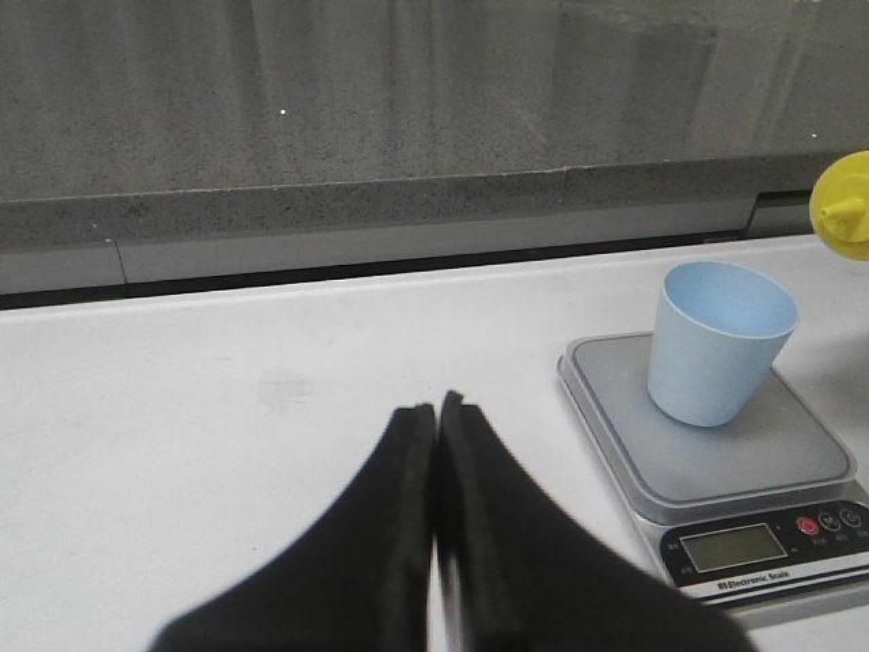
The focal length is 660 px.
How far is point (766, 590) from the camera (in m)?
0.35
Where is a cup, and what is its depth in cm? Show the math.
Pixel: (698, 386)
Opposite edges: (699, 426), (739, 265)
Size in the image = √((739 − 699)² + (426 − 265)²) = 166 px
Real size ≈ 10.1 cm
Distance from the camera = focal length × real size ÷ size in the image = 660 × 10.1 ÷ 166 = 40.2 cm
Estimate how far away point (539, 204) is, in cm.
58.9
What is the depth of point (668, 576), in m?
0.36
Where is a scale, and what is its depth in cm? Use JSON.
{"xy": [750, 512], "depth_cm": 38.7}
